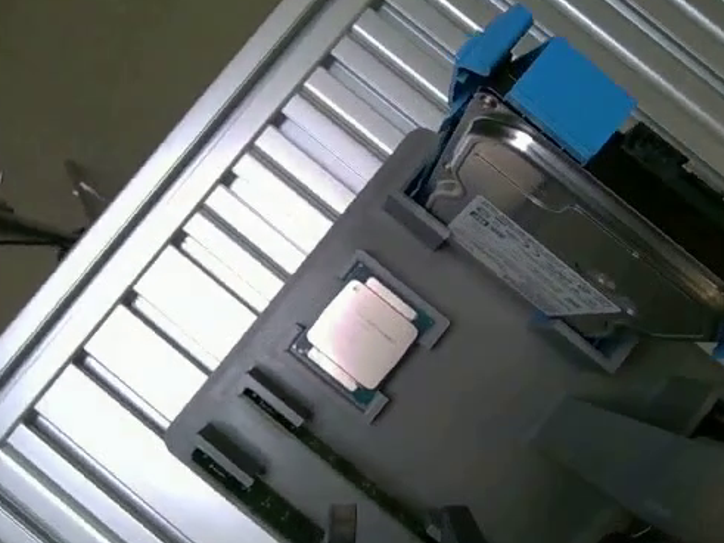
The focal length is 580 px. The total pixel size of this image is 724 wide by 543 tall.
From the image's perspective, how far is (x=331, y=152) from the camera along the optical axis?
0.999 ft

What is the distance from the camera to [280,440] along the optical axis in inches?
11.13

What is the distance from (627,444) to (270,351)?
165 mm

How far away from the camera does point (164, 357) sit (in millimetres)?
293

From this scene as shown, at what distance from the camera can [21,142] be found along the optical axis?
116.7 centimetres

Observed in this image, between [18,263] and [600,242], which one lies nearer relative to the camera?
[600,242]

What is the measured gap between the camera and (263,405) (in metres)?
0.261

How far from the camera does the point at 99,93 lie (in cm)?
117.3

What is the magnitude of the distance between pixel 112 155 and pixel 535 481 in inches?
43.29

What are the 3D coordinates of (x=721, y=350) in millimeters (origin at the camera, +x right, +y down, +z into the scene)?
(105, 23, 169)

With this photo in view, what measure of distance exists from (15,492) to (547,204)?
29.1cm

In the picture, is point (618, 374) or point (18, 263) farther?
point (18, 263)

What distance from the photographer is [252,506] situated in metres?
0.257

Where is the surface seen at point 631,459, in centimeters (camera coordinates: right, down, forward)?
(8.8, 6.2, 18.7)

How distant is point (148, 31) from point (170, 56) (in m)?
0.072

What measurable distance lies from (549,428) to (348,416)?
0.319 feet

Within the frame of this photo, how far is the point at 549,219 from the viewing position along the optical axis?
171 mm

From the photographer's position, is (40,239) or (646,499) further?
(40,239)

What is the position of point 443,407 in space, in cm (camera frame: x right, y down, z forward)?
(4.0, 6.8, 28.5)

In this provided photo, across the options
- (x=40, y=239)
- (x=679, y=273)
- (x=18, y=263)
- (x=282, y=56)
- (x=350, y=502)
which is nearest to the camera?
(x=679, y=273)

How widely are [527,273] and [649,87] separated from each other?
0.154 metres

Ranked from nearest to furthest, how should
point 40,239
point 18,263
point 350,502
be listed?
point 350,502 → point 40,239 → point 18,263

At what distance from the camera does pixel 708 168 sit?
1.018ft
